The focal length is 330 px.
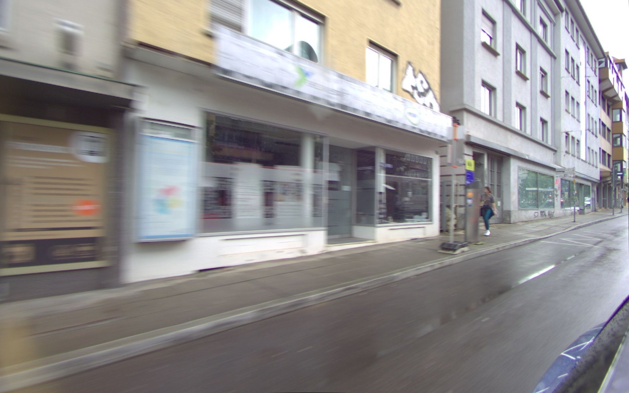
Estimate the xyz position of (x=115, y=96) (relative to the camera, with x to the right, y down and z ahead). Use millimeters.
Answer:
(-2553, -1219, 4272)

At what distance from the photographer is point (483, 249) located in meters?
8.30

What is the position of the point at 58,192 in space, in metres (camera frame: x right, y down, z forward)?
(-3.40, -0.01, 4.40)

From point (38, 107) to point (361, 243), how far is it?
6.88 metres

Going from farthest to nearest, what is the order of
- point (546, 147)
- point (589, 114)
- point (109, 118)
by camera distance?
point (589, 114)
point (546, 147)
point (109, 118)

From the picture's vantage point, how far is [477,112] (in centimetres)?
1326

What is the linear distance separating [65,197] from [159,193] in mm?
1181

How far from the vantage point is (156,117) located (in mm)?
5106

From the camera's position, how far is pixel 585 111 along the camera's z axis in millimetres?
26160

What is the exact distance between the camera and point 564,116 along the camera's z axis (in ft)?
70.0

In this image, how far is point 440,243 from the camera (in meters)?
8.91

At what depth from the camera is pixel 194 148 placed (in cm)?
539

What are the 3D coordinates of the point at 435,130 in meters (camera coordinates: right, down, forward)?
(3.73, -1.79, 9.71)

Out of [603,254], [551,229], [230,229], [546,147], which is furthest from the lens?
[546,147]

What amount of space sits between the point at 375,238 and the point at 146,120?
20.6 feet

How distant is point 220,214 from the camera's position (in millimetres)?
6017

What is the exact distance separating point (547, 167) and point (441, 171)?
10399 millimetres

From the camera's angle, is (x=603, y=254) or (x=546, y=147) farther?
(x=546, y=147)

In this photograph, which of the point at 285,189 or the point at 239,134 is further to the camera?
the point at 285,189

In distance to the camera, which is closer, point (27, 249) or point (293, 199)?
point (27, 249)

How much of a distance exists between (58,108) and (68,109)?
4.7 inches

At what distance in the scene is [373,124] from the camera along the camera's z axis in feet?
29.1

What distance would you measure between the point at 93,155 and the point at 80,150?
16 cm
